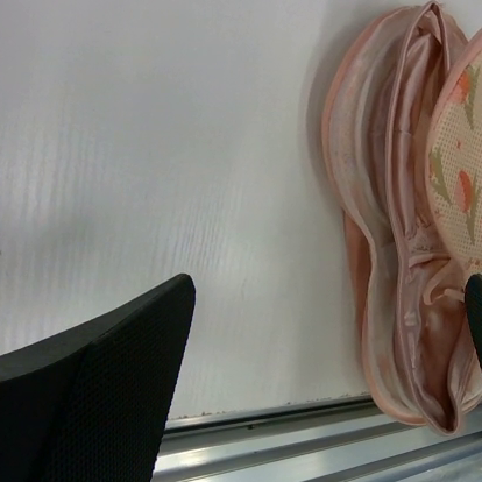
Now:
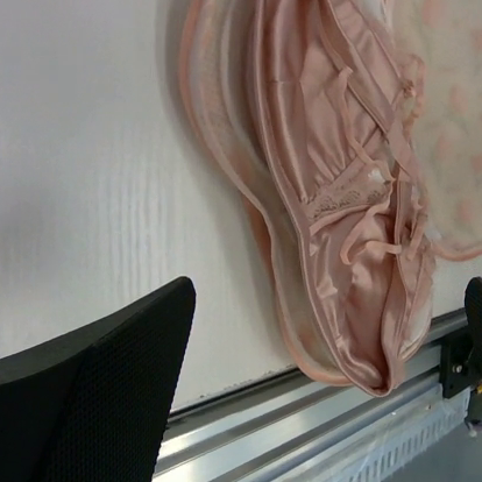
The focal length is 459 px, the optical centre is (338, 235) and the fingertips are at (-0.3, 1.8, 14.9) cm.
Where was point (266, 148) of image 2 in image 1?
[385, 184]
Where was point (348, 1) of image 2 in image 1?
[459, 88]
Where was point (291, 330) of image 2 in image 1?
[373, 355]
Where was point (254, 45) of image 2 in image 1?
[390, 99]
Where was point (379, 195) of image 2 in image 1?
[462, 247]
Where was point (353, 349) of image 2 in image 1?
[424, 385]
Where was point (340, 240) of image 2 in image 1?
[425, 280]
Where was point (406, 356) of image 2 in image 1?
[466, 409]
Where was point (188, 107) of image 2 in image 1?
[325, 145]
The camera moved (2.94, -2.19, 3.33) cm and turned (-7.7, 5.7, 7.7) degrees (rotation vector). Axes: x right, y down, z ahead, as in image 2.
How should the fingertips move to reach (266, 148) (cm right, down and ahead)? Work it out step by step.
In image 1: (385, 184)
Lens distortion: small
Corrected for the turn = (385, 184) rotated by (7.7, -5.7, -7.7) degrees = (328, 118)
Shift in x = 328 − 266 = 62 px
Pixels from centre = 328 − 338 = -10 px
Depth = (focal length × move right − pixels from centre × move ahead) ÷ shift = (459 × 2.94 − (-10) × 3.33) ÷ 62 = (1349.46 − (-33.3)) ÷ 62 = 1382.76 ÷ 62 = 22.3 cm
Right of the camera = (x − centre x) × depth ÷ focal length = (266 − 338) × 22.3 ÷ 459 = -3.5 cm
Down from the camera = (y − centre y) × depth ÷ focal length = (148 − 235) × 22.3 ÷ 459 = -4.2 cm
From the fingertips = (right, down, depth) − fingertips = (-3.5, -4.2, 22.3) − (-0.3, 1.8, 14.9) = (-3.2, -6.0, 7.4) cm
Between the fingers? no
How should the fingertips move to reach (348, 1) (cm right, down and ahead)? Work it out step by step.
In image 1: (459, 88)
Lens distortion: small
Corrected for the turn = (459, 88) rotated by (7.7, -5.7, -7.7) degrees = (391, 8)
Shift in x = 391 − 348 = 43 px
Pixels from centre = 391 − 338 = 53 px
Depth = (focal length × move right − pixels from centre × move ahead) ÷ shift = (459 × 2.94 − 53 × 3.33) ÷ 43 = (1349.46 − 176.49) ÷ 43 = 1172.97 ÷ 43 = 27.3 cm
Right of the camera = (x − centre x) × depth ÷ focal length = (348 − 338) × 27.3 ÷ 459 = 0.6 cm
Down from the camera = (y − centre y) × depth ÷ focal length = (1 − 235) × 27.3 ÷ 459 = -13.9 cm
From the fingertips = (right, down, depth) − fingertips = (0.6, -13.9, 27.3) − (-0.3, 1.8, 14.9) = (0.9, -15.7, 12.4) cm
Between the fingers? no
